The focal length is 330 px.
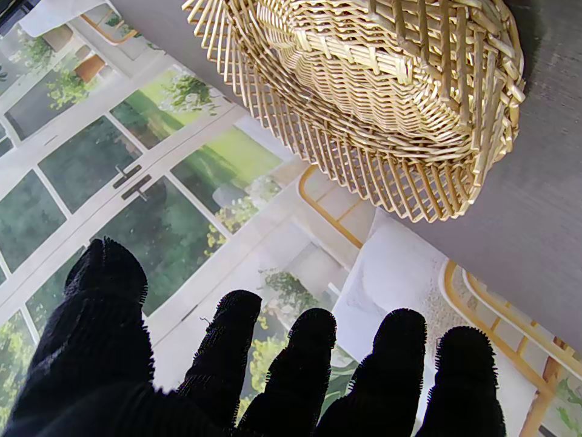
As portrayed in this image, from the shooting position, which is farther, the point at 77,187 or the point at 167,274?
the point at 77,187

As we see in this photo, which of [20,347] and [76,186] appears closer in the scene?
[20,347]

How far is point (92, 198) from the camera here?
0.662 metres

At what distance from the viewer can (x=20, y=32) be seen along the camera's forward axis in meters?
0.913

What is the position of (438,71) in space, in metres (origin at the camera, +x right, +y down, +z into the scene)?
(0.066, -0.066, 0.158)

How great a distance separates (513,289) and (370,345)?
199 millimetres

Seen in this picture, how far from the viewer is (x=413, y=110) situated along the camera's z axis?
28.7 centimetres

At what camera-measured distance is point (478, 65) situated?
0.170 meters

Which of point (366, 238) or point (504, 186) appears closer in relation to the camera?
point (504, 186)

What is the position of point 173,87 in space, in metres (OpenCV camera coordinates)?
(-0.279, -0.308, 0.771)

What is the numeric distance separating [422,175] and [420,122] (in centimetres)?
4.4

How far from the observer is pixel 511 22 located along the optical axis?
185 millimetres

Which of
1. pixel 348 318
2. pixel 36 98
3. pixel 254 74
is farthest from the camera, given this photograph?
pixel 36 98

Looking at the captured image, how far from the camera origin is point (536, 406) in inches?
18.66

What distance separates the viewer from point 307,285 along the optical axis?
544mm

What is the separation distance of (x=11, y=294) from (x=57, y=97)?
0.499 metres

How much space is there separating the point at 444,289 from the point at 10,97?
1.094 m

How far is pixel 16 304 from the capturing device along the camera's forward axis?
57.1cm

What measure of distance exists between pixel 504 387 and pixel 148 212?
0.657 metres

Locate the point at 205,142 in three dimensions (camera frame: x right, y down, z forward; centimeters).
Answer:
(-18.2, -16.1, 69.6)

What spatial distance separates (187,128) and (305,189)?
1.012 ft

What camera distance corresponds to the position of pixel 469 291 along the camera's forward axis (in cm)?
50.5

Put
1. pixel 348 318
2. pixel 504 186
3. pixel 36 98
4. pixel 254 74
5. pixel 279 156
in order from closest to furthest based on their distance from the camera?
pixel 504 186
pixel 254 74
pixel 348 318
pixel 279 156
pixel 36 98
